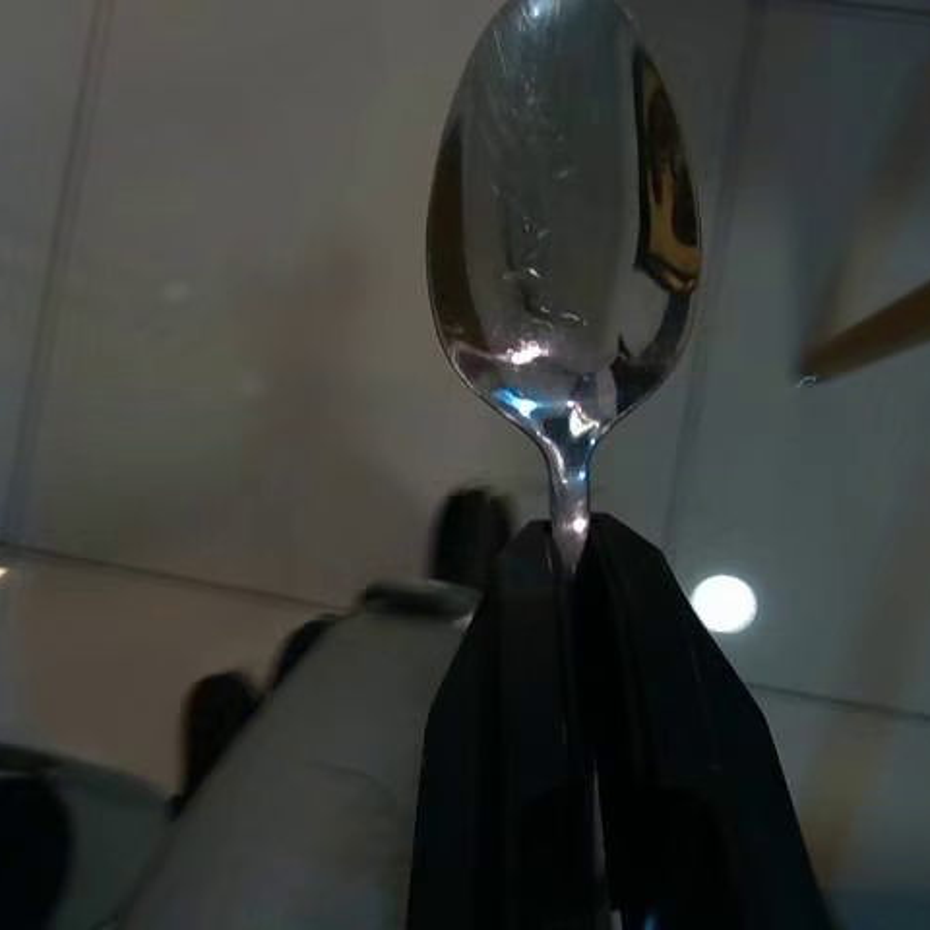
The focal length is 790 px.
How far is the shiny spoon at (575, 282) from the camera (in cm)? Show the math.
Actual span ≈ 4.2 cm
Endpoints: (429, 282), (696, 282)
Span in the image = 696 - 429 = 267 px
Distance = focal length · actual span / span in the image = 790 · 4.2 / 267 = 12.4 cm
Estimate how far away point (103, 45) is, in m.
0.746
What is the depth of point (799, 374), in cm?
64.3
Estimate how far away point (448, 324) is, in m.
0.126
